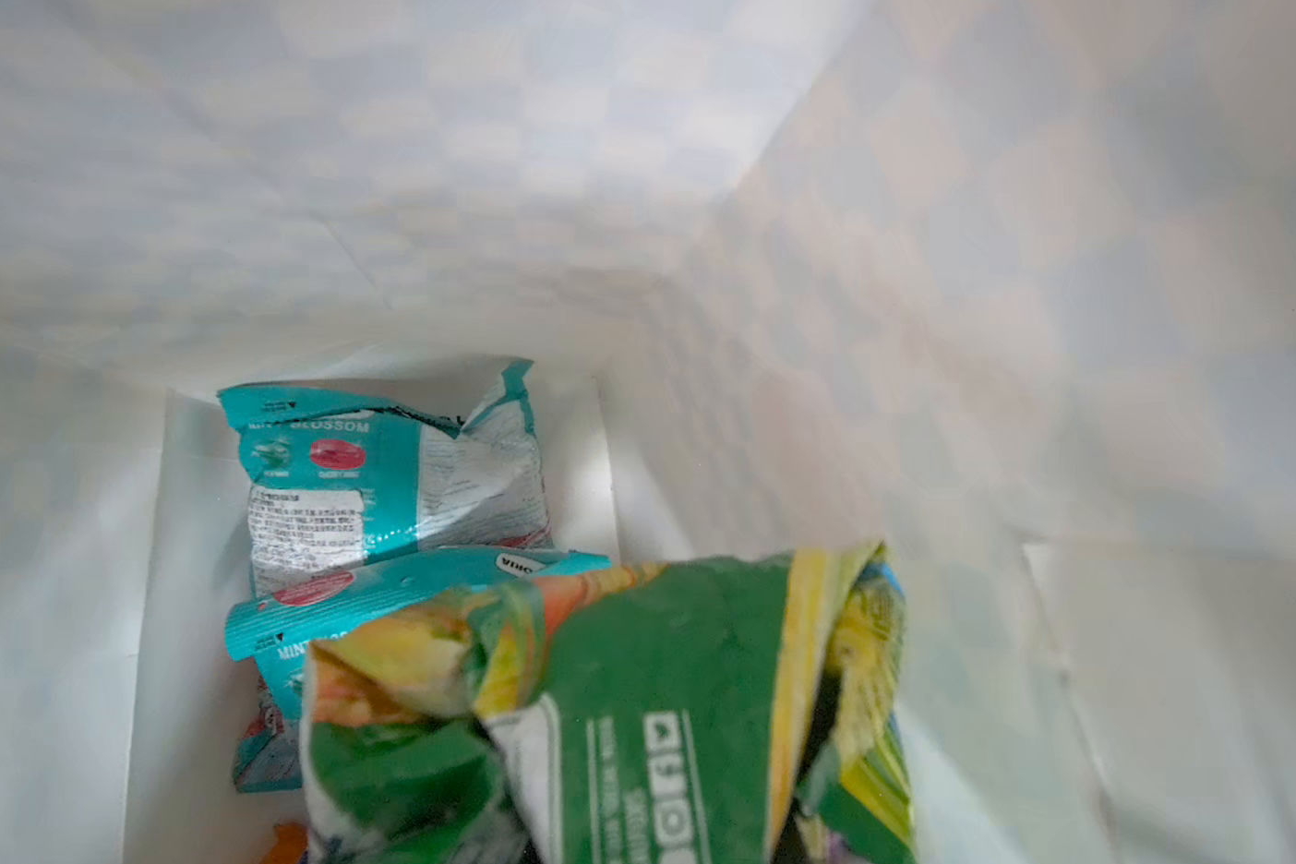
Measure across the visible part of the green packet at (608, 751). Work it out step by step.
Real size: about 7.5 cm
Edges: (301, 751), (901, 751)
Apparent size = 901 - 301 = 600 px
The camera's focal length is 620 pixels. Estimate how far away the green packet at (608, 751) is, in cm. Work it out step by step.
Distance = focal length * real size / apparent size = 620 * 7.5 / 600 = 7.8 cm
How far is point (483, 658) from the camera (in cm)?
8.0
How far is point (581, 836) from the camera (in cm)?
6.4
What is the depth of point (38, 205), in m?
0.089
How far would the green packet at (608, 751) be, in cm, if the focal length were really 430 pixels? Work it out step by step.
Distance = focal length * real size / apparent size = 430 * 7.5 / 600 = 5.4 cm
